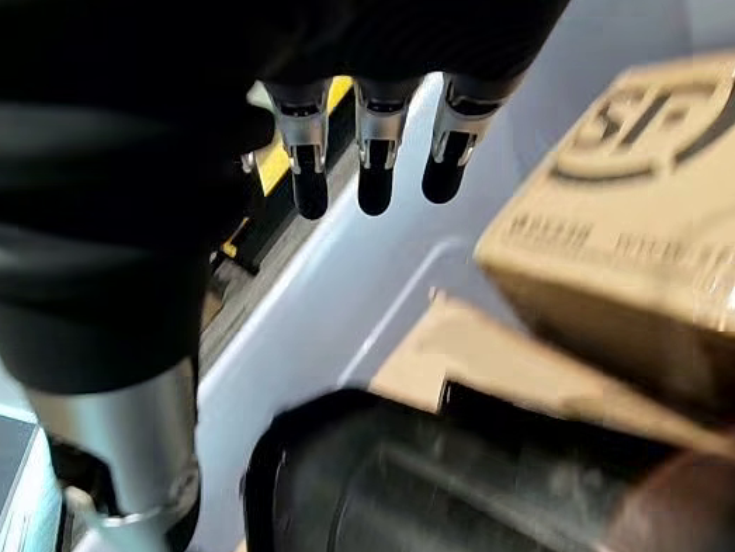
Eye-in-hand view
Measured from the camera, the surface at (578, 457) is 5.3 in away.
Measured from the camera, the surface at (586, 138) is 7.4 in away.
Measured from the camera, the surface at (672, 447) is 4.7 in away.
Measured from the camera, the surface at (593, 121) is 7.5 in away.
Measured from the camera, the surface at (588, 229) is 6.3 in away.
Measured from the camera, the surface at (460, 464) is 6.1 in away.
